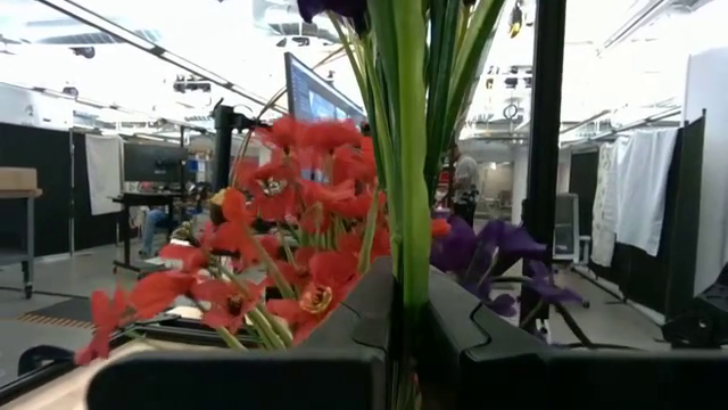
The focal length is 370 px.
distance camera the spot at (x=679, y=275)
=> Approx. 304.9 cm.
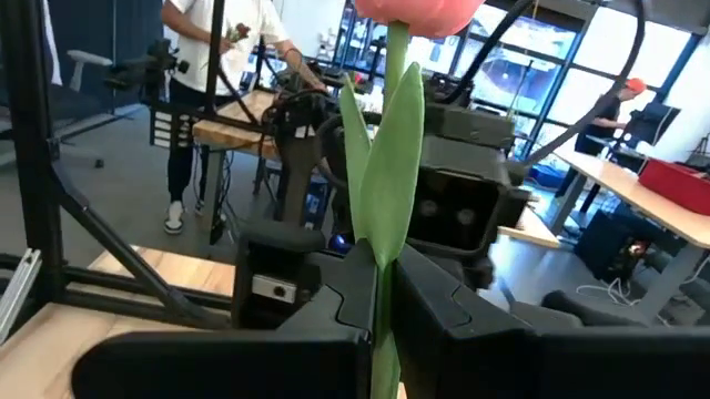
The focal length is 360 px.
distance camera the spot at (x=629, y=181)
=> Approx. 288.0 cm.
